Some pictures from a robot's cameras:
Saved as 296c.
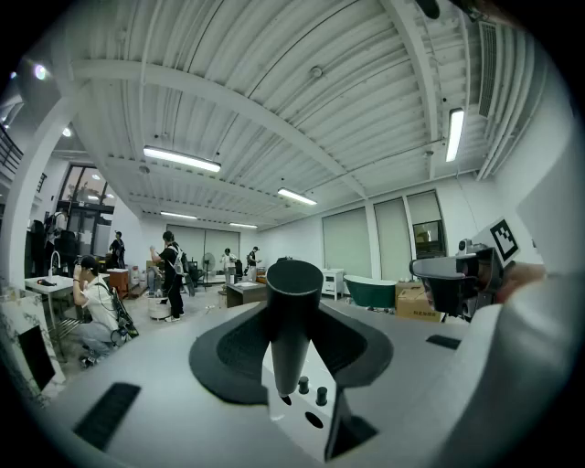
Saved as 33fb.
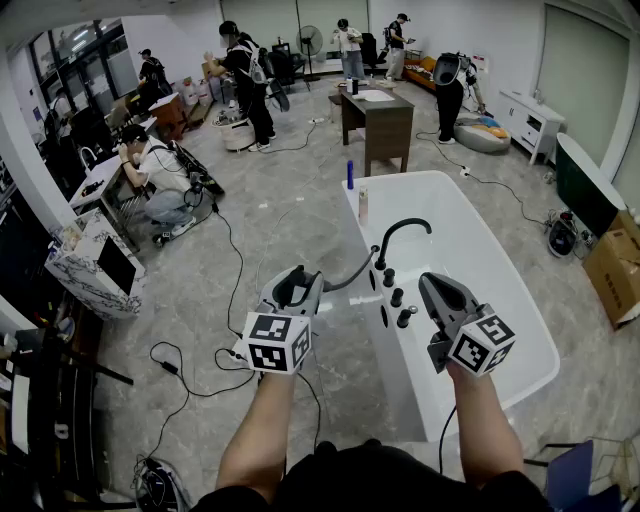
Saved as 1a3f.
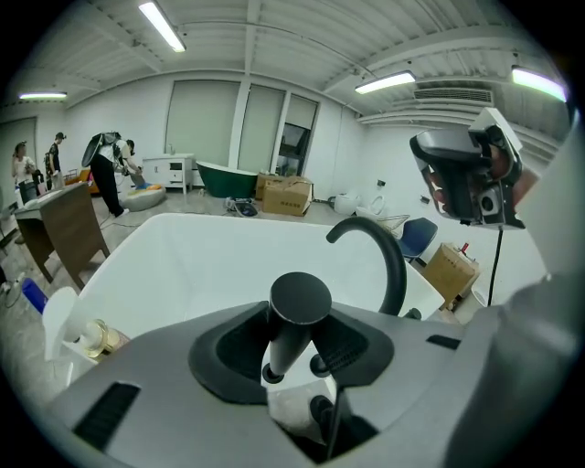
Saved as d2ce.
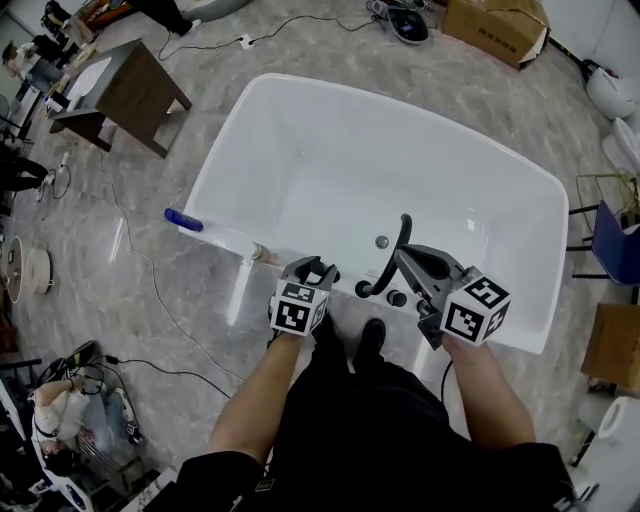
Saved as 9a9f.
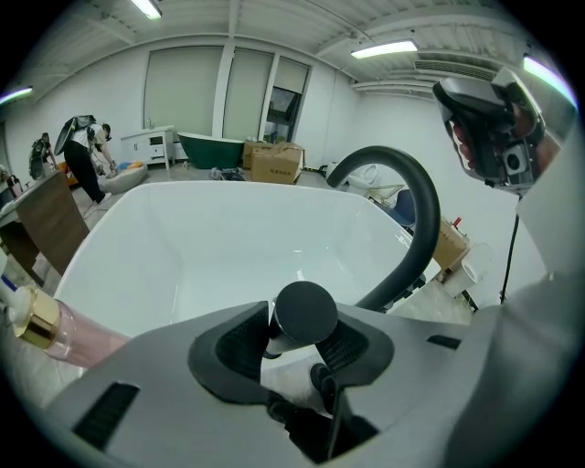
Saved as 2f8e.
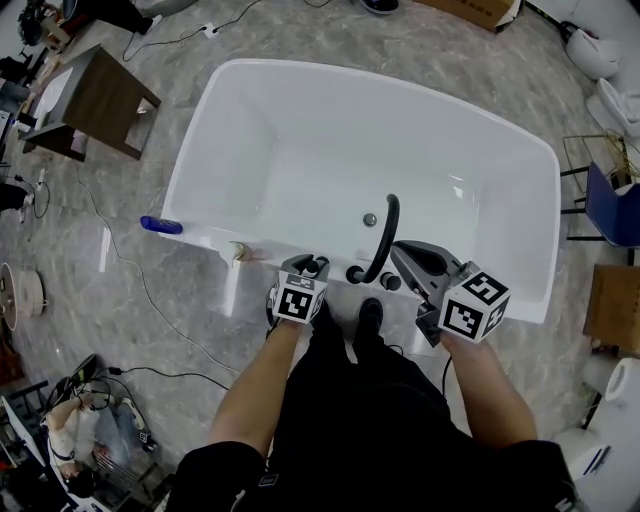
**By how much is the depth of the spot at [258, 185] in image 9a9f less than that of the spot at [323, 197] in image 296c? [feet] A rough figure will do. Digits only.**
10

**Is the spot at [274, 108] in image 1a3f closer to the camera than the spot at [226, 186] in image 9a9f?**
No.

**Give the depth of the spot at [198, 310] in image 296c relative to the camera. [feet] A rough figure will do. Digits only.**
8

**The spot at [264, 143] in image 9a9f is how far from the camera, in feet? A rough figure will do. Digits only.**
8

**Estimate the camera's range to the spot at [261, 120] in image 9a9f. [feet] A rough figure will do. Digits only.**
8

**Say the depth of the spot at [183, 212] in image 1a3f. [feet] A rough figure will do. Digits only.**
6

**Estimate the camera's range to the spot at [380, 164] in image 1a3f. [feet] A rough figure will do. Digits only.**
9

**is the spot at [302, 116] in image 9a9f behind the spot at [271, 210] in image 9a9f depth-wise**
Yes.

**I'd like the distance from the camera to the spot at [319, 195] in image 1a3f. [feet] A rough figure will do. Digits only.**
12

